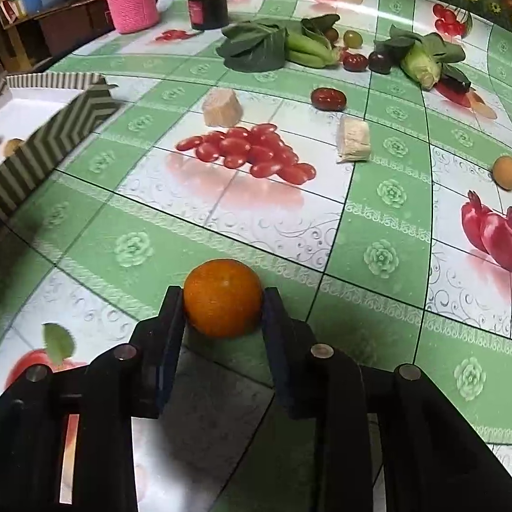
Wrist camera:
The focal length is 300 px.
**Between the dark jar and the orange at (224, 298), which is tinier in actual size?**
orange

**To end up at the orange at (224, 298), does the dark jar have to move farther from the camera or closer to it?**
closer

**Seen from the wrist camera, is moving the orange at (224, 298) toward the red fruit at (328, 98) a move to the right or to the left?**
right

**Depth from the camera, the orange at (224, 298) as reference: is the red fruit at (328, 98) closer or farther?**
farther

**Is the dark jar to the left or right of the red fruit at (328, 98) in the image?**
left

